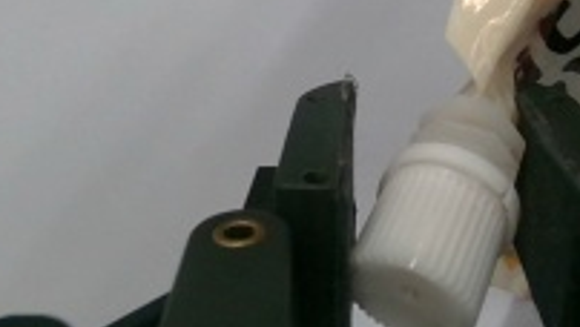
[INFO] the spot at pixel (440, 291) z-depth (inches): 3.1
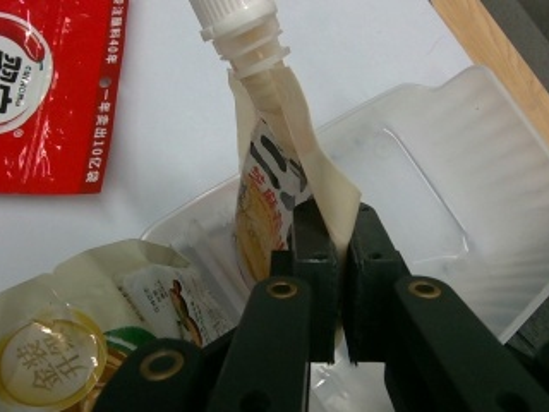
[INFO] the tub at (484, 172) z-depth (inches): 10.0
